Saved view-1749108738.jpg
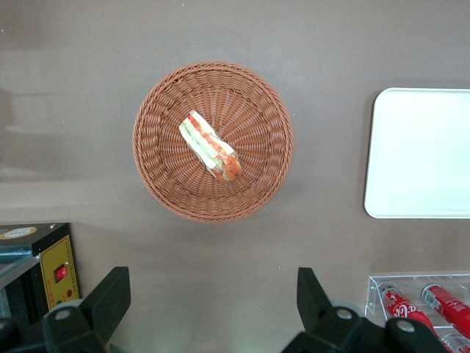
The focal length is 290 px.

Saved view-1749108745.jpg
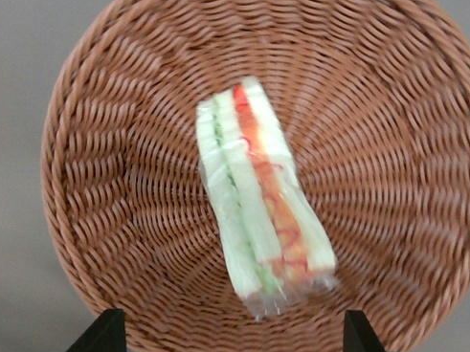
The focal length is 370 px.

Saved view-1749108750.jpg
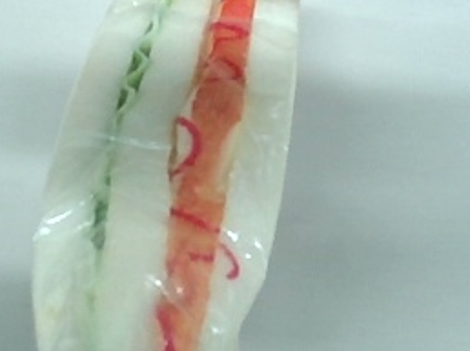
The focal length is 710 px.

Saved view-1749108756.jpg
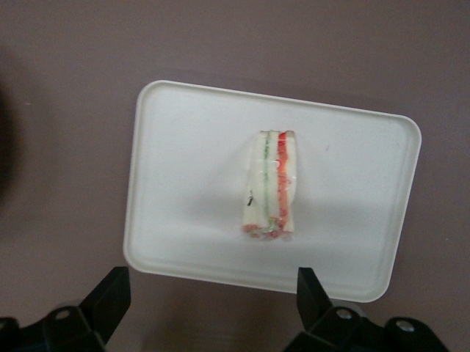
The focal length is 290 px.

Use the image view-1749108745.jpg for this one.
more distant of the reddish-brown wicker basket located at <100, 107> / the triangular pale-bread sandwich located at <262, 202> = the reddish-brown wicker basket
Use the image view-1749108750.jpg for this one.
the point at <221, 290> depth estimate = 122mm
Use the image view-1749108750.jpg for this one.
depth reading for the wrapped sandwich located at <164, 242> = 122mm
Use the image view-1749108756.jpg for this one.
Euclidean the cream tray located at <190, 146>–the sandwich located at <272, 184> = 122mm
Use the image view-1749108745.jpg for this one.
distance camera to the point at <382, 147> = 264mm
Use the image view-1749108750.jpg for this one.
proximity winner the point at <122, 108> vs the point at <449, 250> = the point at <122, 108>
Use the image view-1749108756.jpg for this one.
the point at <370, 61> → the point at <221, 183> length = 254mm
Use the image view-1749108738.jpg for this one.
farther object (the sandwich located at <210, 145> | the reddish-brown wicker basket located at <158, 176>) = the reddish-brown wicker basket
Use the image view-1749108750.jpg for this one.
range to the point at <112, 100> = 130mm
